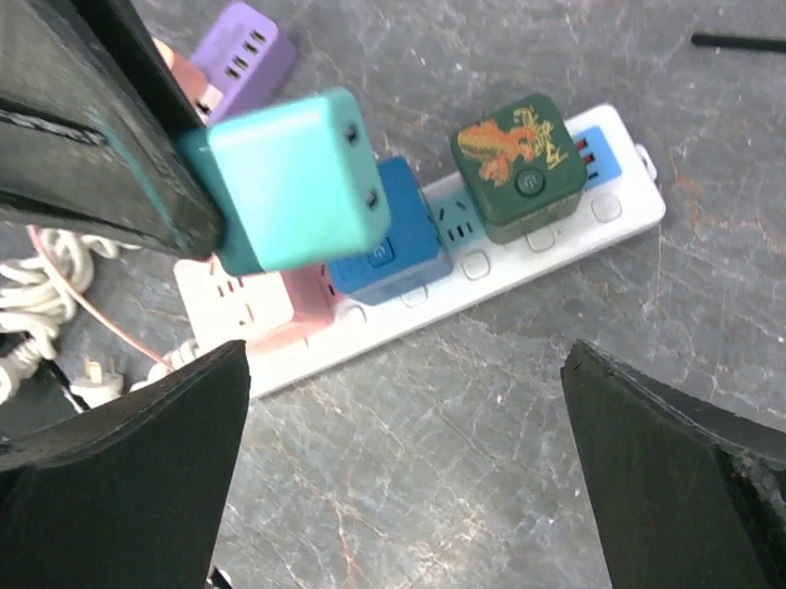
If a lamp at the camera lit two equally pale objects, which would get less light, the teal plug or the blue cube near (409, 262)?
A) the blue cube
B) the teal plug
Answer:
A
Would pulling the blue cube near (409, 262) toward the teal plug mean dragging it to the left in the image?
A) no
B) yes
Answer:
B
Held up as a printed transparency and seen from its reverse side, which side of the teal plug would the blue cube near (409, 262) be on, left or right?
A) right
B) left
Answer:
B
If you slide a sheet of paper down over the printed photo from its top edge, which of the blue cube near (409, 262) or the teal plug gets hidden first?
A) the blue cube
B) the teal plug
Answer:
B
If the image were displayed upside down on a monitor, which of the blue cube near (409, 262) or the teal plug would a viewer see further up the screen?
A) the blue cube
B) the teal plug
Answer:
A
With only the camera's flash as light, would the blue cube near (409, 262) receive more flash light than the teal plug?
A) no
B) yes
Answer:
A
